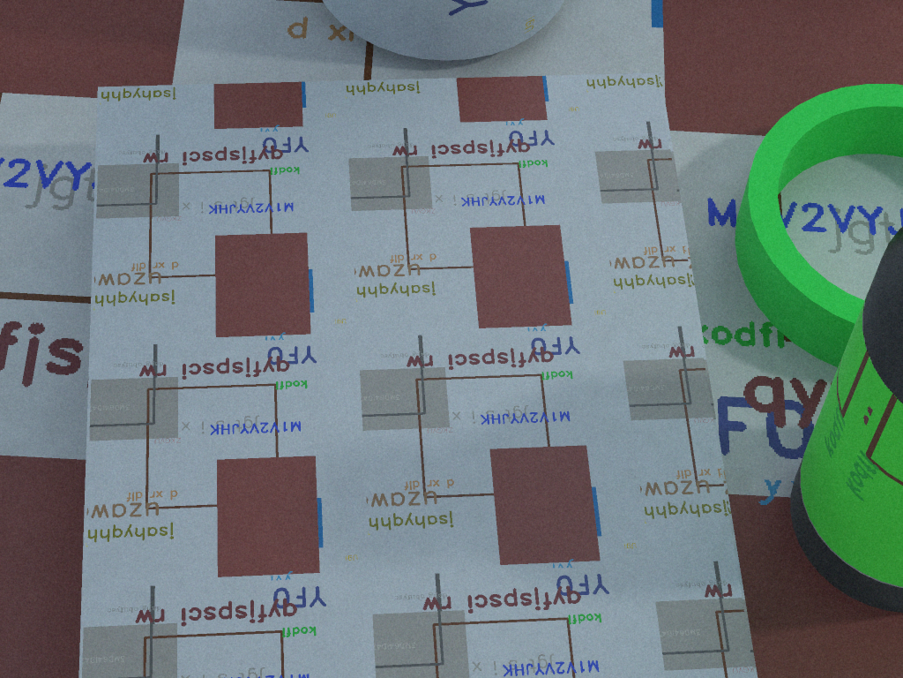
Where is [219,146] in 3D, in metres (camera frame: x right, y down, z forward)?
(-0.068, -0.056, 0.589)

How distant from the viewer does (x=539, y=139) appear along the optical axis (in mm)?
595

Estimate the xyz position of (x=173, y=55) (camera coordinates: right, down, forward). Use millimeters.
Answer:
(-90, -92, 649)

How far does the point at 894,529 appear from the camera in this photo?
20.41 inches

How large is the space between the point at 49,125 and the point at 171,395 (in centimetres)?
13.1

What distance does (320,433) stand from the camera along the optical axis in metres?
0.54

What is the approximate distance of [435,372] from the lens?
1.806 feet

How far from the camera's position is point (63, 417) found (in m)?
0.57

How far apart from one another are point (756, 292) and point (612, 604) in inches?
5.16

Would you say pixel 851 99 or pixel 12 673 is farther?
pixel 851 99

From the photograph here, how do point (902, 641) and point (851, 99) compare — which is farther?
point (851, 99)

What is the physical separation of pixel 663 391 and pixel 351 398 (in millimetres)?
86

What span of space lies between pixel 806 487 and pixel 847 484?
0.097 ft

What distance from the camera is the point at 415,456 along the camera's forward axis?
21.10 inches

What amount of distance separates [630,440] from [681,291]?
5.1 cm

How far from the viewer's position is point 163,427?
0.54 metres

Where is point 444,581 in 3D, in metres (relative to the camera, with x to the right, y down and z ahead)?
(-0.002, 0.062, 0.517)

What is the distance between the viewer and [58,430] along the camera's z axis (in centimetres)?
57.3

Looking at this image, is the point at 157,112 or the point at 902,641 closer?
the point at 902,641

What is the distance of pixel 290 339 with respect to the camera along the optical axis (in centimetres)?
55.4

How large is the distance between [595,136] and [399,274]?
0.253 feet
